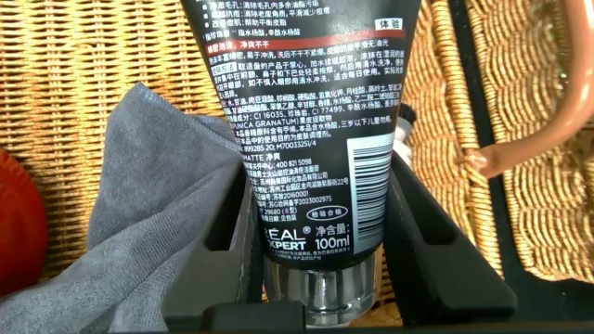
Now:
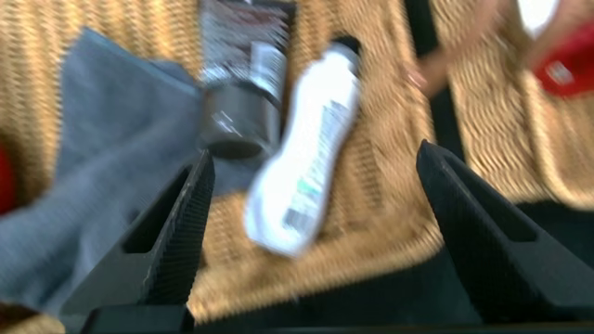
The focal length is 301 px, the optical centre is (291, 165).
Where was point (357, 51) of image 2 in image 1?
[412, 122]
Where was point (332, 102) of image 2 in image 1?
hidden
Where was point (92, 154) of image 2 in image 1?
[131, 213]
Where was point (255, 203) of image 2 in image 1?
hidden
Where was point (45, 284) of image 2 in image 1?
out of view
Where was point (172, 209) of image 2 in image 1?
on the gripper
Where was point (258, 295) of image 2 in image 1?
out of view
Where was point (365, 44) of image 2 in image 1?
[420, 116]
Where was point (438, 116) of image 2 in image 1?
hidden
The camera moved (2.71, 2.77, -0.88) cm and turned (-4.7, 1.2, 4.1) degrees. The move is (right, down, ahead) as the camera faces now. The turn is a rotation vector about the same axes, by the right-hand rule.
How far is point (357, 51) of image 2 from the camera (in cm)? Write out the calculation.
Same point in image 1: (412, 122)
Lens distortion: small
Corrected for the turn = (412, 122) rotated by (4.7, -1.2, -4.1) degrees = (402, 88)
Parallax in x = 402 − 357 = 45 px
Pixels from centre = 402 − 291 = 111 px
Depth = (focal length × move right − pixels from centre × move ahead) / parallax = (301 × 2.71 − 111 × (-0.88)) / 45 = (815.71 − (-97.68)) / 45 = 913.39 / 45 = 20.3 cm
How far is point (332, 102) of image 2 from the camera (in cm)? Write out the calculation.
Same point in image 1: hidden, so can't triangulate
Depth ≈ 18.8 cm
